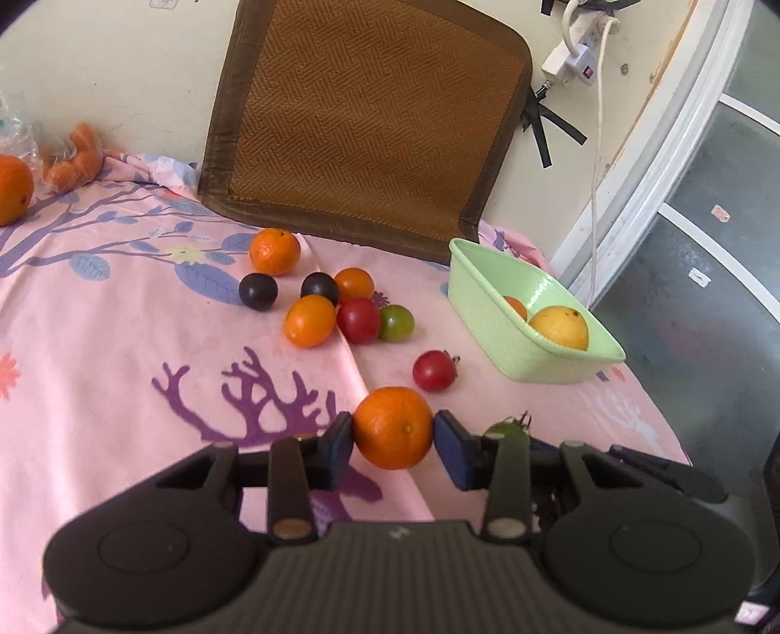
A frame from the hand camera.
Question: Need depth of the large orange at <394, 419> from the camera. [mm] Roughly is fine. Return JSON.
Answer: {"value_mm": 141}

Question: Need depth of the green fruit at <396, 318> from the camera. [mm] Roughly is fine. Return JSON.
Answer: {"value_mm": 251}

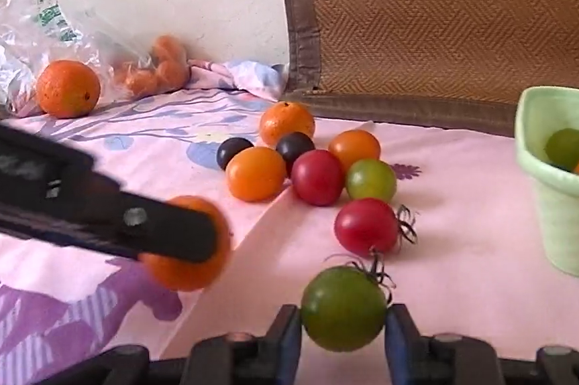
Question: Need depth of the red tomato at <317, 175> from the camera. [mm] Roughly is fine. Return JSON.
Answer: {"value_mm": 268}

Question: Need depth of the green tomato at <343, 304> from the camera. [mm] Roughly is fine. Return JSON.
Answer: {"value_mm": 137}

